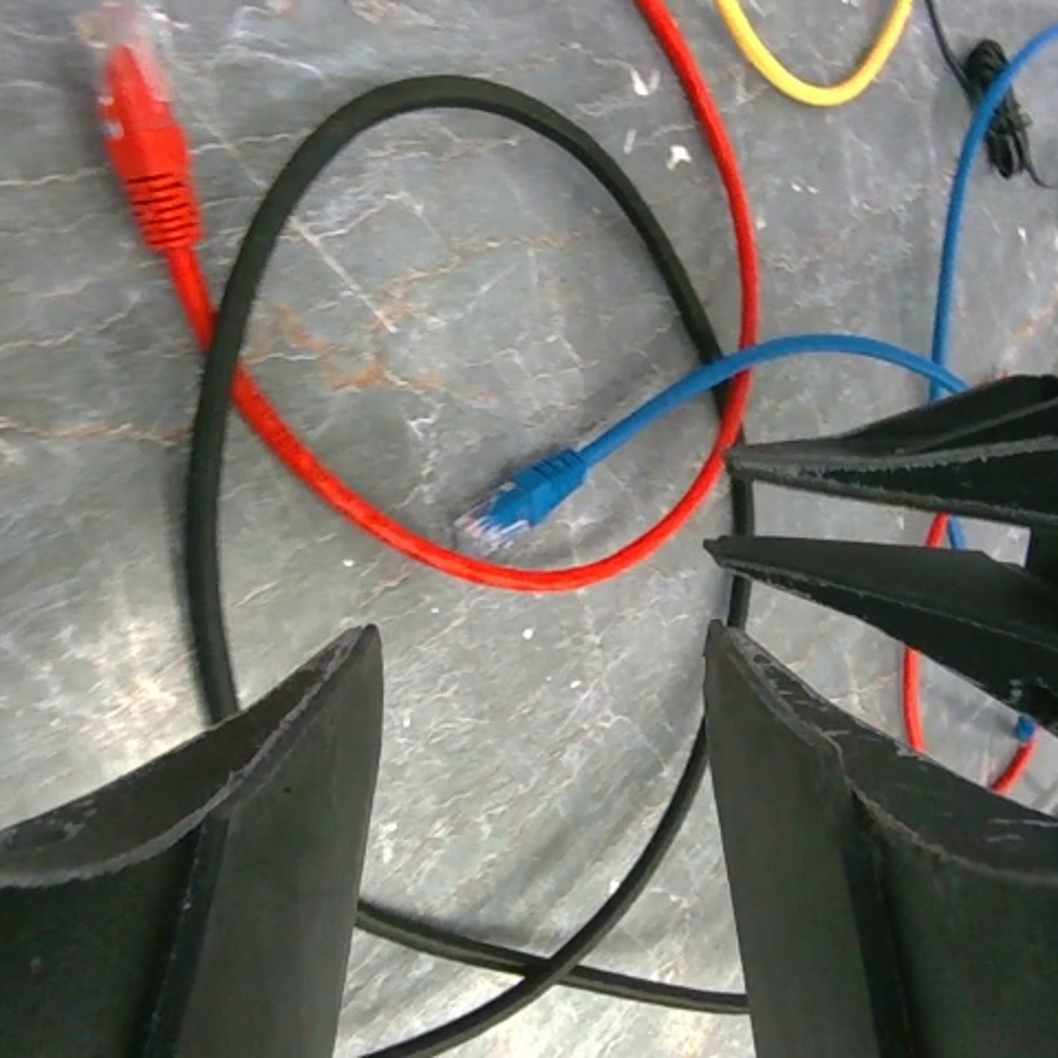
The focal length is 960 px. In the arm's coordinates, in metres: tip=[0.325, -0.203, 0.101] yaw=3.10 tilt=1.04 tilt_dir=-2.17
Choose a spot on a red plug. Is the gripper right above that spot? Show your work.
Red plug: at (142, 131)
Spot straight below the gripper: (274, 597)
Offset right in the image ≈ -0.034 m
Offset up in the image ≈ 0.092 m
Image right, in the arm's axes = (cos(yaw), sin(yaw)) = (cos(3.10), sin(3.10)) = (-0.999, 0.042)
Image up, in the arm's axes = (-sin(yaw), cos(yaw)) = (-0.042, -0.999)
Move = offset right × image right + offset up × image up = -0.034 × (-0.999, 0.042) + 0.092 × (-0.042, -0.999) = (0.030, -0.093) m
Target = tip + move = (0.325, -0.203) + (0.030, -0.093) = (0.355, -0.296) m
Length of the move = √(0.030² + (-0.093)²) = 0.098 m
Lined up (within 0.02 m)? 0.098 ≥ 0.02, so no
